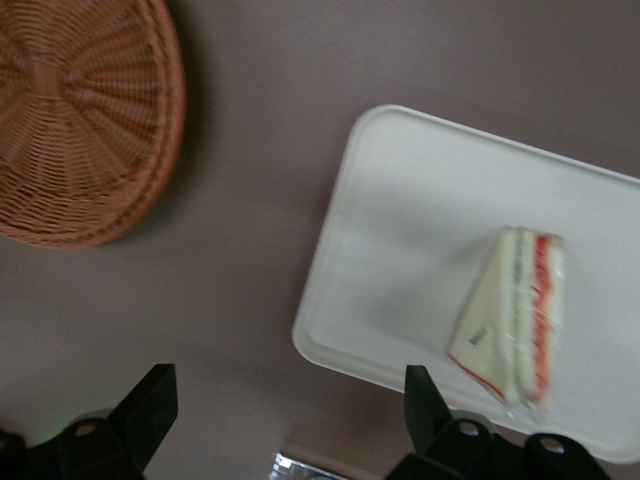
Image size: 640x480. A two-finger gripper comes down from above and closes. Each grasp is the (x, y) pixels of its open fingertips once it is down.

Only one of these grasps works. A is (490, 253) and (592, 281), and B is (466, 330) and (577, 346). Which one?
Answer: B

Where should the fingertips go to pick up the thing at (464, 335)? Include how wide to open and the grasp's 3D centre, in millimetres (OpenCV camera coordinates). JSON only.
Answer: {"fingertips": [[459, 370], [561, 397]], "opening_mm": 84, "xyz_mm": [153, 113, 315]}

